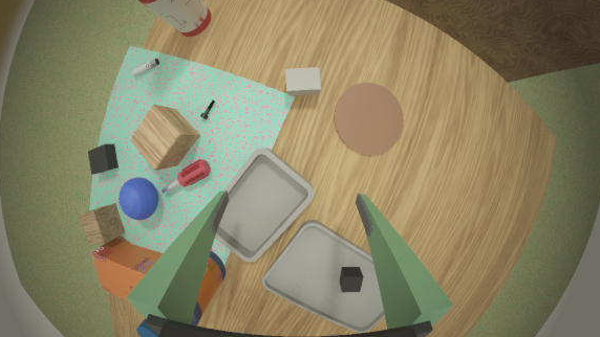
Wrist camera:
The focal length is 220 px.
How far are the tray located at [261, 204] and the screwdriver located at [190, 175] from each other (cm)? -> 9.2 cm
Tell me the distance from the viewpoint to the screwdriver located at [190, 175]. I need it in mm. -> 240 mm
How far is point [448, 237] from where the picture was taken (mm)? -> 267 mm
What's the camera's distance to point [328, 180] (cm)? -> 26.1 cm
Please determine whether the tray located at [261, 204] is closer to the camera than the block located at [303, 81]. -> no
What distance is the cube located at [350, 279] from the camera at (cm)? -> 24.7 cm
